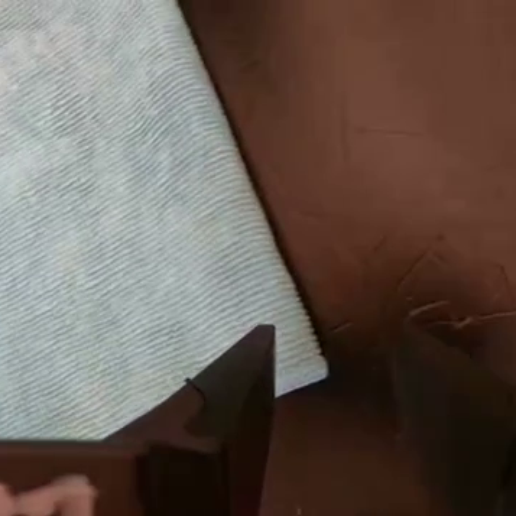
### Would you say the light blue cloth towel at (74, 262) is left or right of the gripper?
Left.

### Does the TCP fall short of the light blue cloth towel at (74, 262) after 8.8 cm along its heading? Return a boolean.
false

